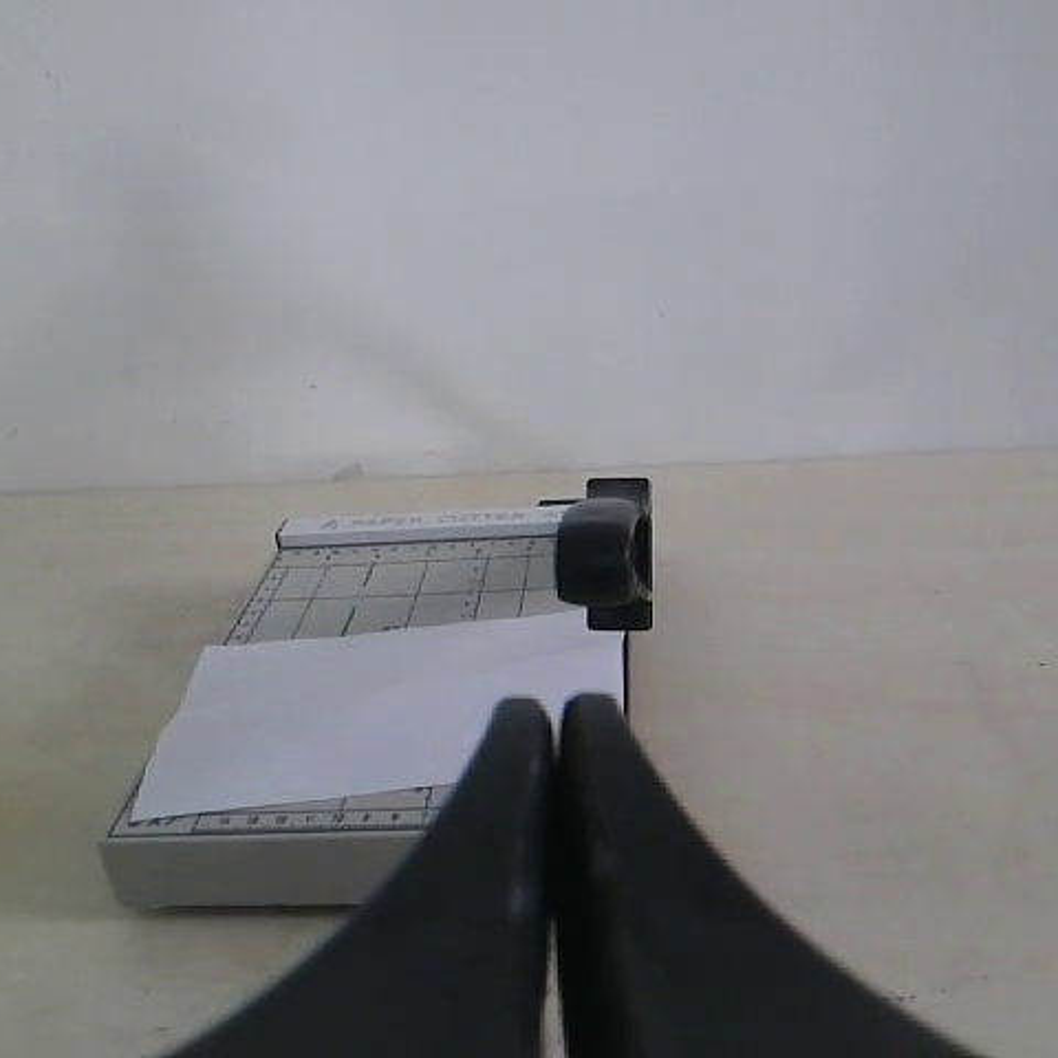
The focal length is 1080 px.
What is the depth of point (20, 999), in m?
0.369
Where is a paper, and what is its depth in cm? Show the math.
Location: (292, 721)
Edges: (162, 735), (623, 688)
Size in pixels = sqrt((623 - 162)^2 + (735 - 688)^2) = 463 px
Real size: about 18.2 cm
Depth = focal length * real size / size in pixels = 1080 * 18.2 / 463 = 42.5 cm
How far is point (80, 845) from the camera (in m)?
0.434
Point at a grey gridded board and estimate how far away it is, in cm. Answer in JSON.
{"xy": [395, 571], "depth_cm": 52.9}
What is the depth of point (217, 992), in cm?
36.3
